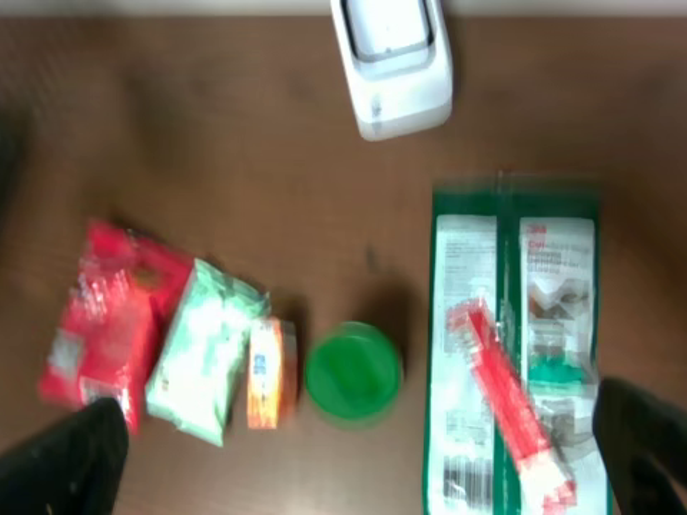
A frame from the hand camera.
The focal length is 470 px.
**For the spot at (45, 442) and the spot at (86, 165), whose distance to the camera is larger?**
the spot at (86, 165)

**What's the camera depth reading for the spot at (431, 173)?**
42.2 cm

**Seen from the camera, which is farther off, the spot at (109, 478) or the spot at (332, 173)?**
the spot at (332, 173)

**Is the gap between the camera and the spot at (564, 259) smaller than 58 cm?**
yes

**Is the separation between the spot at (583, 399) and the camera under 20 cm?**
no

